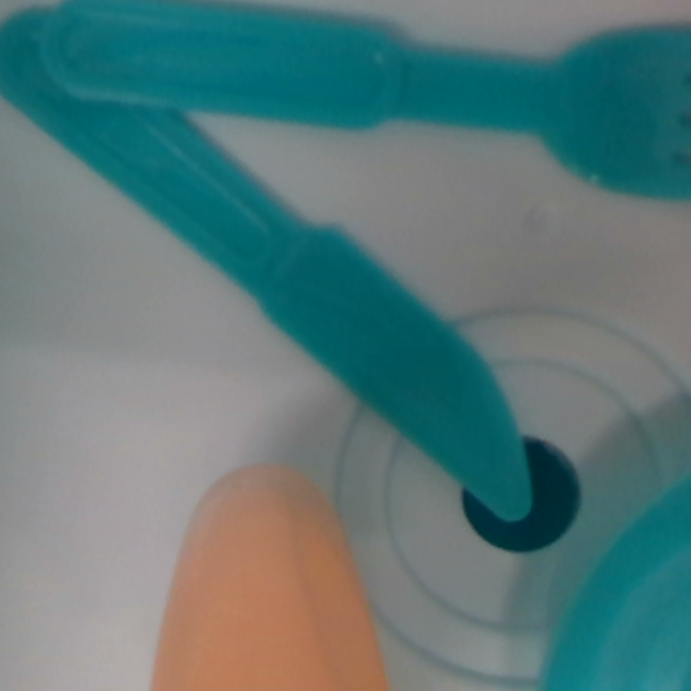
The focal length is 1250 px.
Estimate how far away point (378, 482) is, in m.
0.20
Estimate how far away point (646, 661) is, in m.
0.18
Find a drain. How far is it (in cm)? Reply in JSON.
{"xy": [550, 511], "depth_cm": 19.6}
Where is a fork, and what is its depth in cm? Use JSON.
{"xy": [601, 99], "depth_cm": 18.5}
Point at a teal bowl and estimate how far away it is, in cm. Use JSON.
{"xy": [683, 663], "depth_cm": 18.4}
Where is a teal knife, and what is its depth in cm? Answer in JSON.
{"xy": [294, 283], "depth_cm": 19.1}
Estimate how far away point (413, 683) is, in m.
0.20
